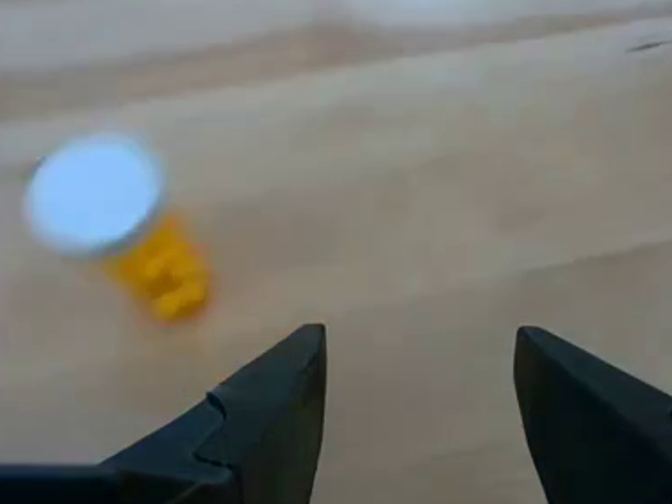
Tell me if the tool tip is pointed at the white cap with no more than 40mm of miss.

no

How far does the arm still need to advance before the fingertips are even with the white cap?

24mm

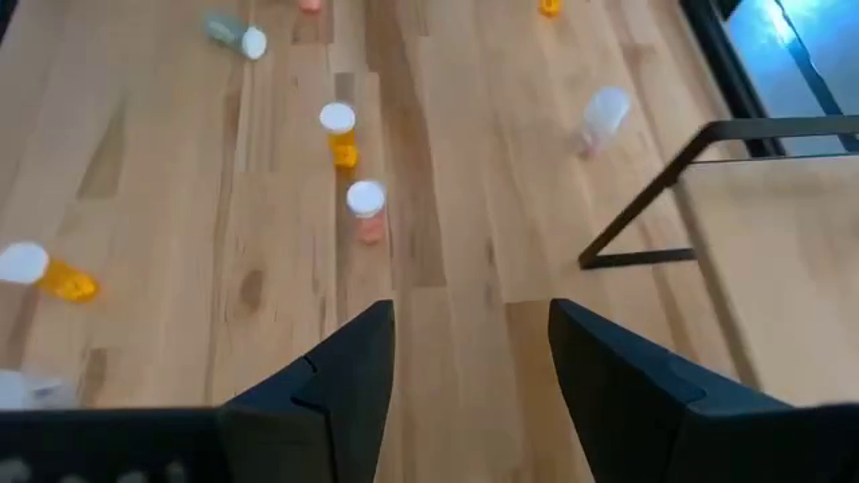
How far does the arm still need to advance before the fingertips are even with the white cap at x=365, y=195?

204mm

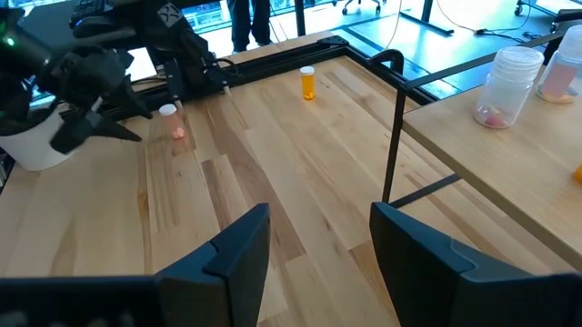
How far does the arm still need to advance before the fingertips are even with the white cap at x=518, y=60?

140mm

